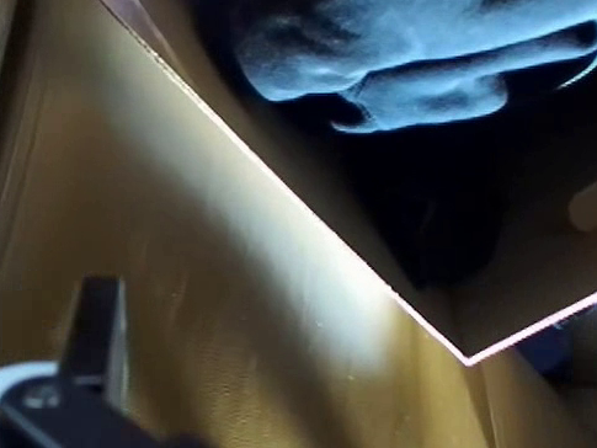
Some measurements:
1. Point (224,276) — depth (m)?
0.455 meters
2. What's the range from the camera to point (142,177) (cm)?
42.3 centimeters
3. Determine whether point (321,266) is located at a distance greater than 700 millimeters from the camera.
no
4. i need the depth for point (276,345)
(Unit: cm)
47.9 centimeters
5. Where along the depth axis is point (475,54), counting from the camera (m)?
0.487 meters
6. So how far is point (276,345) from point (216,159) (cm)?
10.3 centimeters
